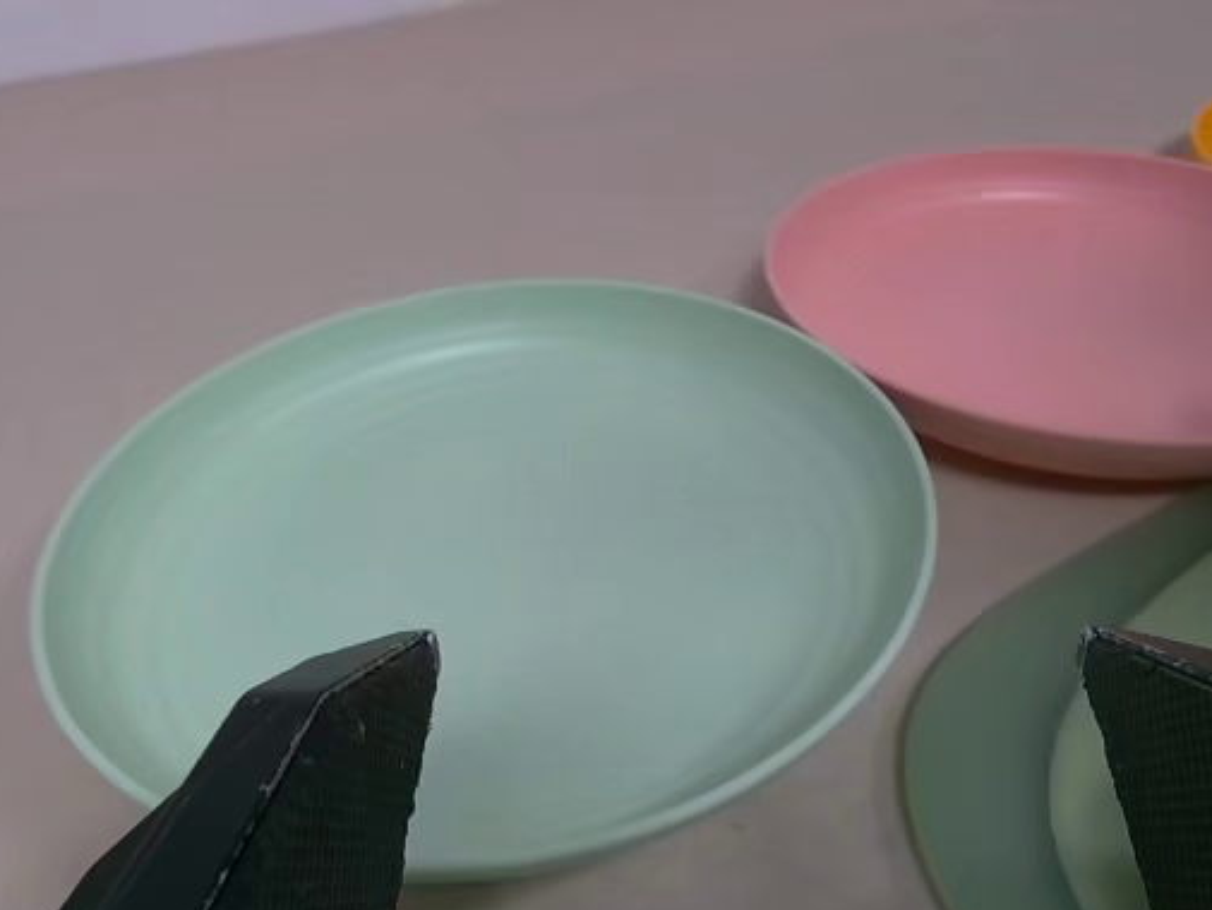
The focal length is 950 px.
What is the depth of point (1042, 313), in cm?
30.1
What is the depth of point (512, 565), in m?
0.227
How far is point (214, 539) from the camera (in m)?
0.233
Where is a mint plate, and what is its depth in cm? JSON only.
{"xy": [486, 553], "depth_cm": 23.0}
